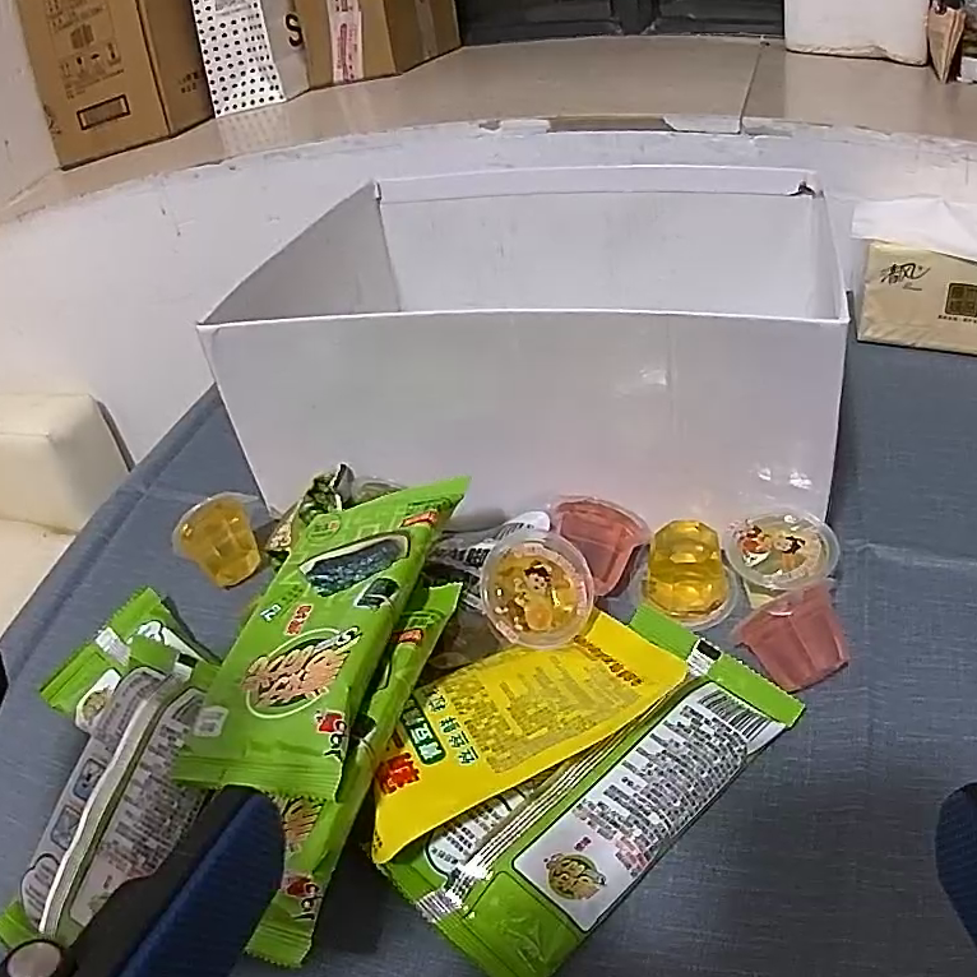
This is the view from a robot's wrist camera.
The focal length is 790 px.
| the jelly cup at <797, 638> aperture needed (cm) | 3.4 |
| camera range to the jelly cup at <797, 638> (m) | 0.290 |
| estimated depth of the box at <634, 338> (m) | 0.284 |
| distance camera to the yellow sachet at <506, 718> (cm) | 27.0 |
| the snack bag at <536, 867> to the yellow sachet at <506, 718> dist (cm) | 5.6 |
